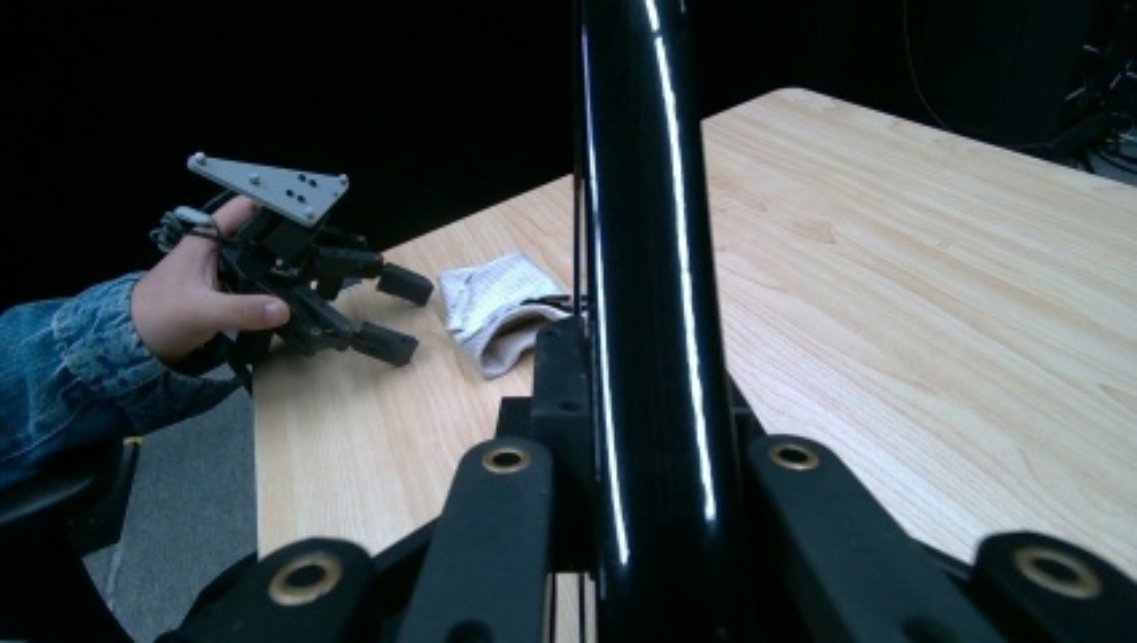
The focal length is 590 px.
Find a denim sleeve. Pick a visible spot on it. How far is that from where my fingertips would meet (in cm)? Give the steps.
Where the fingertips would meet: at (613, 355), depth ≈ 11.2 cm
Denim sleeve: at (89, 389), depth ≈ 35.7 cm
Ahead = object depth - fingertip depth = 35.7 - 11.2 = 24.5 cm
Right of the fingertips ≈ -30.4 cm
Down from the fingertips ≈ 3.6 cm
Straight-line distance = sqrt(ahead^2 + right^2 + down^2) = sqrt(24.5^2 + (-30.4)^2 + 3.6^2) = 39.2 cm
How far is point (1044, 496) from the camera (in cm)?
25.2
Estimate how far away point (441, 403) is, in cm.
37.2
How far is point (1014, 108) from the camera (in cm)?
137.1
